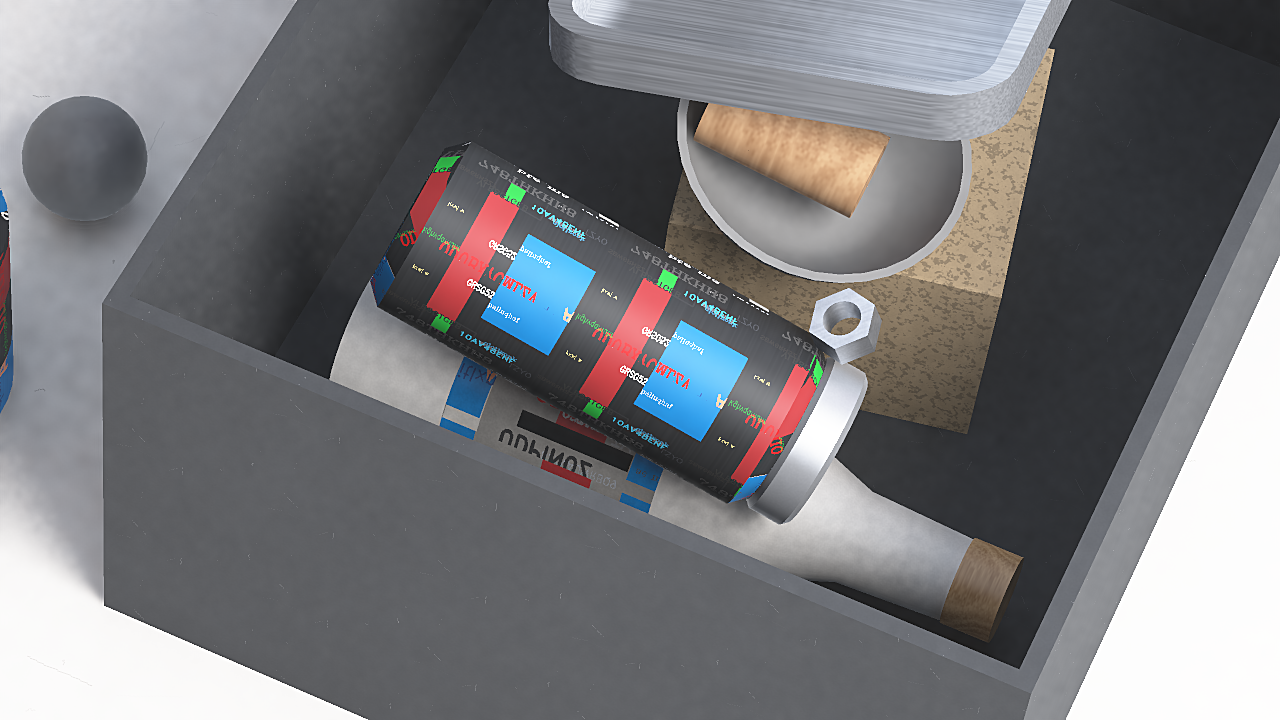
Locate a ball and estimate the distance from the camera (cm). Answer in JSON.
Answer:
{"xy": [84, 158], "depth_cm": 164.8}

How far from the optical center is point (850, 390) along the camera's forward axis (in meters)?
1.529

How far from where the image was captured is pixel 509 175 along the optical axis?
1.525m

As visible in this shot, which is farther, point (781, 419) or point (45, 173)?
point (45, 173)

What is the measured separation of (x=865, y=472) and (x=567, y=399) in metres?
0.156

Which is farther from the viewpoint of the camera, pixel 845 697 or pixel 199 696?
pixel 199 696

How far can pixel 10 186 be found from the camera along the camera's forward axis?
5.534 ft

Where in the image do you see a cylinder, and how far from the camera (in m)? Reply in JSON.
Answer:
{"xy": [797, 152], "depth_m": 1.560}

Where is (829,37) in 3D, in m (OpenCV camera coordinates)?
(0.061, -0.104, 1.573)

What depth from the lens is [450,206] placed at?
1510mm

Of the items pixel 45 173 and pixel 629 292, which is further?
pixel 45 173

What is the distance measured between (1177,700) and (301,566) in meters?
0.300

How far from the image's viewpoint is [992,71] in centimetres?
152.9

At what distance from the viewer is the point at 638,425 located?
1524 mm

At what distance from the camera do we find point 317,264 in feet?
5.441

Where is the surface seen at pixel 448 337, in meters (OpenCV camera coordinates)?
(-0.060, -0.007, 1.527)

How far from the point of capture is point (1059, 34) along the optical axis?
176.3 cm

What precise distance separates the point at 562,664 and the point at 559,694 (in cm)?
1.8

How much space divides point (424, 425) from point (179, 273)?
0.108 meters
